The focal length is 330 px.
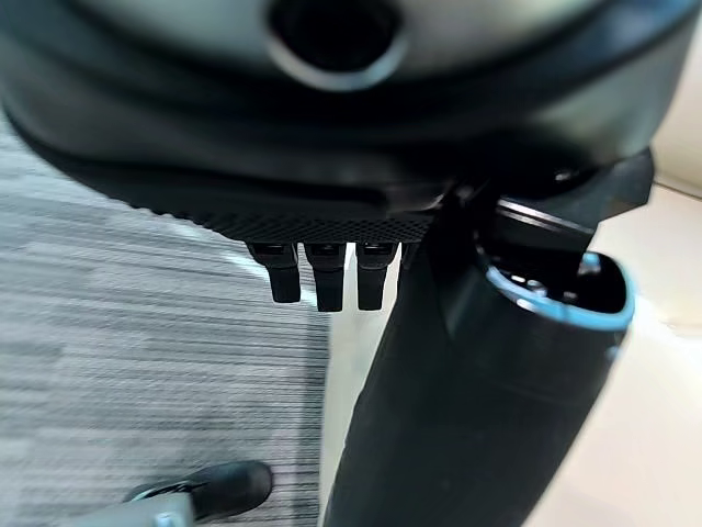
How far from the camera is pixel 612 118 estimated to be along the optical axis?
0.159 ft

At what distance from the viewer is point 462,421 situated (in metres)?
0.067

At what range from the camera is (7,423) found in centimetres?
48.7

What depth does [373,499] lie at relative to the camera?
0.086 meters

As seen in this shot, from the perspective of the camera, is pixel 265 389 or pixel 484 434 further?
pixel 265 389

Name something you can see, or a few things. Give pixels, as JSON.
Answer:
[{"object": "striped grey carpet", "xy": [132, 362]}]

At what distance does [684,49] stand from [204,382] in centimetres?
65.2

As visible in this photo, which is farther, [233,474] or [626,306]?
[233,474]

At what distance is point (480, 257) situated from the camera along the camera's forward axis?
6.1 centimetres

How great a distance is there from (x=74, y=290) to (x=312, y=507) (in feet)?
1.812

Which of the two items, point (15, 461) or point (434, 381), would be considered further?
point (15, 461)

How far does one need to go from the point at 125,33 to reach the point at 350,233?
0.176 feet

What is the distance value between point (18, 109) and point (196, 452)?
617 mm

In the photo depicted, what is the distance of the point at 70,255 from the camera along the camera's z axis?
1.969 feet

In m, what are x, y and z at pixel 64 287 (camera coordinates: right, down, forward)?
(-0.527, 0.019, 0.577)

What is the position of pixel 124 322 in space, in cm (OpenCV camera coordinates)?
(-42.0, 7.9, 57.7)

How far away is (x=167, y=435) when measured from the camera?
532 millimetres

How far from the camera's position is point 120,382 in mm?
542
